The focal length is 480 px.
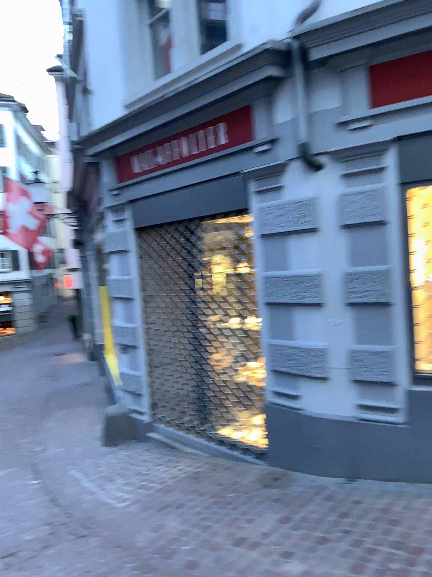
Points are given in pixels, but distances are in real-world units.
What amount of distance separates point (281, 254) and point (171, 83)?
1.97 metres

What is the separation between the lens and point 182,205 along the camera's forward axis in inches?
177

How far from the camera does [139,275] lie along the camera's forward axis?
4.89m

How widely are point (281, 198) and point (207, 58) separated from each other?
1384mm

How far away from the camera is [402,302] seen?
3223mm

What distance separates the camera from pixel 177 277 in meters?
4.62

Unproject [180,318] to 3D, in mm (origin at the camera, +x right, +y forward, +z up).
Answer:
(-340, 4668, -346)

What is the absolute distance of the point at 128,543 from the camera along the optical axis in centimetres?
305

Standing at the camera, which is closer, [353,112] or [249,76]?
[353,112]

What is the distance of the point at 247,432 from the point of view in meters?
4.36

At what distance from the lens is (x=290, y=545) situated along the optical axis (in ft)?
8.89

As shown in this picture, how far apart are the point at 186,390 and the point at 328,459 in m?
1.67

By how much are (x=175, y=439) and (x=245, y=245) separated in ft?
6.91

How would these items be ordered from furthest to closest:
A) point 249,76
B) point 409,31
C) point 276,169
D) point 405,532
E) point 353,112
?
1. point 276,169
2. point 249,76
3. point 353,112
4. point 409,31
5. point 405,532

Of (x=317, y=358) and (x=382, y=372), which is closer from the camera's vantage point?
(x=382, y=372)

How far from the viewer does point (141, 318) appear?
4938mm

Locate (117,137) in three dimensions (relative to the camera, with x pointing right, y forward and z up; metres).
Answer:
(-0.98, 4.82, 1.45)

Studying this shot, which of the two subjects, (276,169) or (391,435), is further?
(276,169)

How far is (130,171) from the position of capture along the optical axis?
495 cm

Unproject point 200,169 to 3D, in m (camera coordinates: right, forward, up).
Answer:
(-0.13, 4.17, 0.98)

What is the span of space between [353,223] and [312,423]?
4.95 feet

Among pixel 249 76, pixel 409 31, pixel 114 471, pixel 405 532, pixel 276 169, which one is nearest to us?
pixel 405 532

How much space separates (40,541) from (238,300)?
239 centimetres
